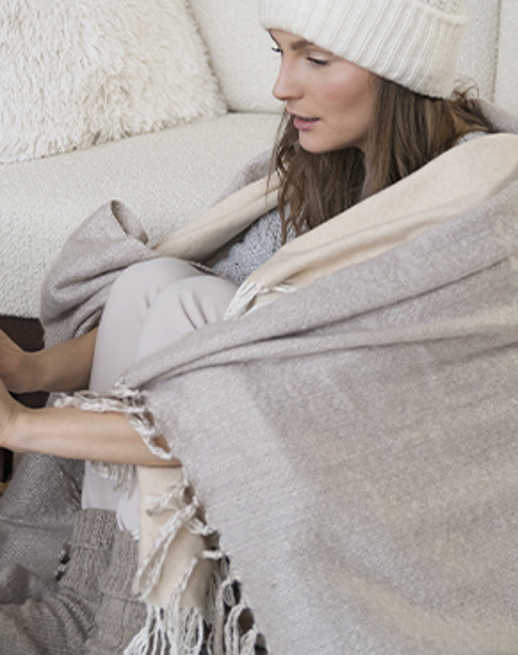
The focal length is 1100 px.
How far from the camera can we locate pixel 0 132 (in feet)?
5.41

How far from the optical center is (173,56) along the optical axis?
1.85 meters

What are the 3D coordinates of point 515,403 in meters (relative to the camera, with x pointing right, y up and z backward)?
(0.24, -0.07, -1.04)

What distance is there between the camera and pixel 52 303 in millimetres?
1360

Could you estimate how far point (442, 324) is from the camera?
3.25 feet

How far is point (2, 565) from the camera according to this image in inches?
50.9

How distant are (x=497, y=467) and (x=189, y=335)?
1.02 feet

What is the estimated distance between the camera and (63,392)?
4.19ft

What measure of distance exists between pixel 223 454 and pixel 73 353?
1.22 ft

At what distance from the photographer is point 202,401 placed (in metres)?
0.99

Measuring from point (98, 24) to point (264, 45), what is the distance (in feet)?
1.14

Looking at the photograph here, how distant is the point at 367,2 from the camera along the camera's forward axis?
1072 mm

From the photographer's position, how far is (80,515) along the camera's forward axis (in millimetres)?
1191

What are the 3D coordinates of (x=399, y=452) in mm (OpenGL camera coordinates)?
(125, -112, -987)

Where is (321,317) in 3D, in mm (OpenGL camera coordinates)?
(56, 9, -982)

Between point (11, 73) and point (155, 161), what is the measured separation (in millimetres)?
265

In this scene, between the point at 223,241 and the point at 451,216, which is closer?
the point at 451,216

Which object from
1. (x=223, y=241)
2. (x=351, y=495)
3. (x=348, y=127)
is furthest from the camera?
(x=223, y=241)

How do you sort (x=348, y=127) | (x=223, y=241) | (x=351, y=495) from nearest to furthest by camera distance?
(x=351, y=495)
(x=348, y=127)
(x=223, y=241)

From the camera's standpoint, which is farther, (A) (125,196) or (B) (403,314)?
(A) (125,196)

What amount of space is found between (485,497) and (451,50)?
45 cm

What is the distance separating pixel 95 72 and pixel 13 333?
438 millimetres

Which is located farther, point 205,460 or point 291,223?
point 291,223
